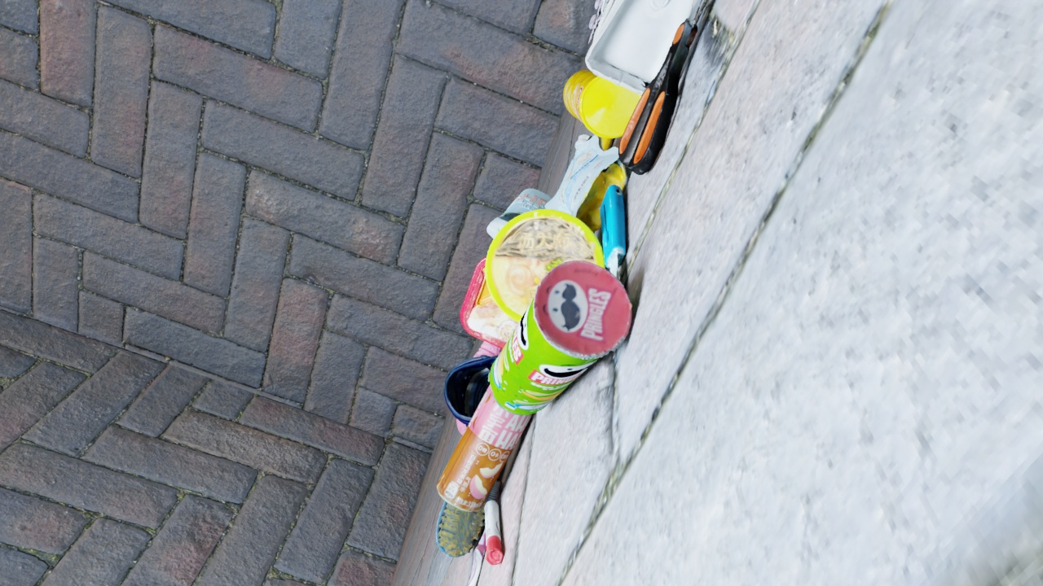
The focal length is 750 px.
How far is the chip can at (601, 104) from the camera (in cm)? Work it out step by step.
Opposite edges: (563, 90), (629, 120)
True span across the line of sight ~ 9.1 cm
Span in the image = sqrt((629 - 563)**2 + (120 - 90)**2) = 72 px
Distance from the camera = focal length * true span / span in the image = 750 * 9.1 / 72 = 94.8 cm
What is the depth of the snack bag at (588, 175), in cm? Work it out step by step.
Opposite edges: (597, 136), (561, 211)
True span across the line of sight ~ 9.5 cm
Span in the image = sqrt((597 - 561)**2 + (211 - 136)**2) = 83 px
Distance from the camera = focal length * true span / span in the image = 750 * 9.5 / 83 = 85.8 cm
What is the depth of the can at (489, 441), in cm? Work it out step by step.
Opposite edges: (505, 409), (452, 506)
True span across the line of sight ~ 12.3 cm
Span in the image = sqrt((505 - 452)**2 + (506 - 409)**2) = 111 px
Distance from the camera = focal length * true span / span in the image = 750 * 12.3 / 111 = 83.1 cm
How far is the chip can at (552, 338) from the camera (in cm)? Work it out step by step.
Opposite edges: (611, 275), (504, 408)
True span across the line of sight ~ 14.4 cm
Span in the image = sqrt((611 - 504)**2 + (408 - 275)**2) = 171 px
Distance from the camera = focal length * true span / span in the image = 750 * 14.4 / 171 = 63.2 cm
